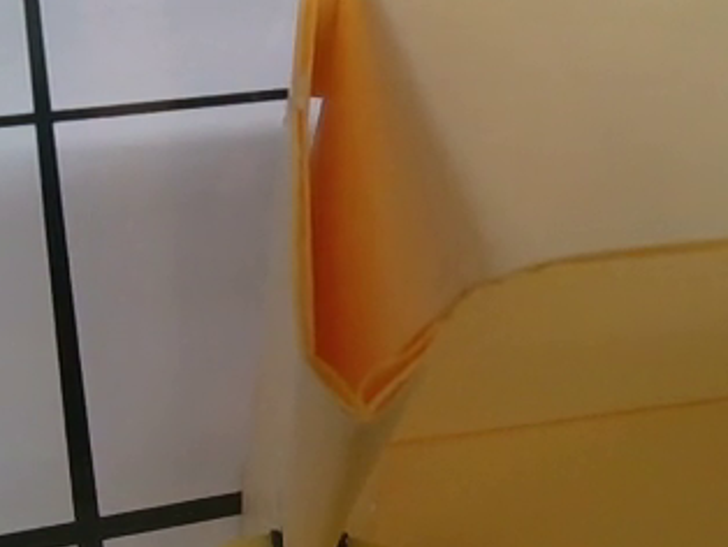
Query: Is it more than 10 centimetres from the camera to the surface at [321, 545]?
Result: no
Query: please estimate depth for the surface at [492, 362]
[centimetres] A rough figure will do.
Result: 15 centimetres
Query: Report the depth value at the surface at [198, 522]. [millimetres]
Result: 148 millimetres
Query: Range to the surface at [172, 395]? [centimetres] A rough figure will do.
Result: 16 centimetres
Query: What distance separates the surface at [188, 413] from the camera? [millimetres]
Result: 160 millimetres
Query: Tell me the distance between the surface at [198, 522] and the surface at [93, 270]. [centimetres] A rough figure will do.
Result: 6 centimetres
